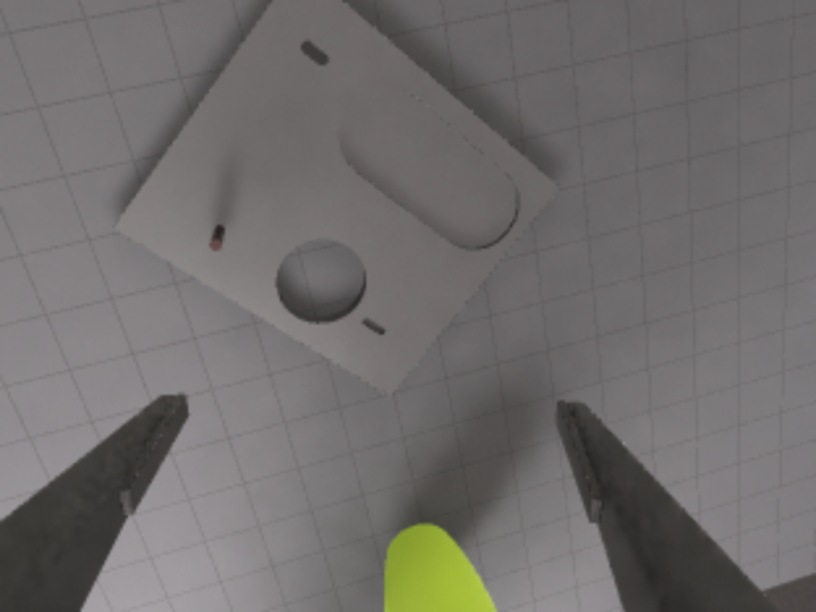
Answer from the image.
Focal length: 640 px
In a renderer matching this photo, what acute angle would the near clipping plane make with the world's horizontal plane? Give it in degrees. 25
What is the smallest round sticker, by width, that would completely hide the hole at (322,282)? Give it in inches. 2.0
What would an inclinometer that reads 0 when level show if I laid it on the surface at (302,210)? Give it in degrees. 0
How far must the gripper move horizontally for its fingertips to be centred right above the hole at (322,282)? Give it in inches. 1.6
